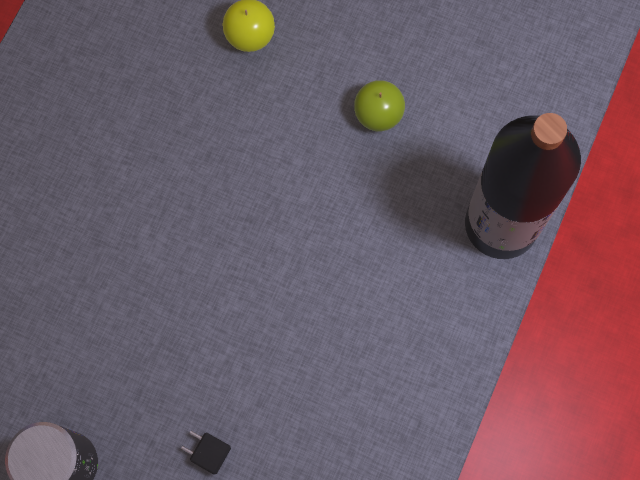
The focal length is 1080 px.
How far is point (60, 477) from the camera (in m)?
1.10
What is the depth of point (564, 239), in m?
1.99
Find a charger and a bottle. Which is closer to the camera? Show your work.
Charger: pixel (208, 452), depth ≈ 120.1 cm
Bottle: pixel (522, 184), depth ≈ 103.3 cm
Compare the depths: 103.3 < 120.1
Answer: bottle
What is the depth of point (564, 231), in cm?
199.4
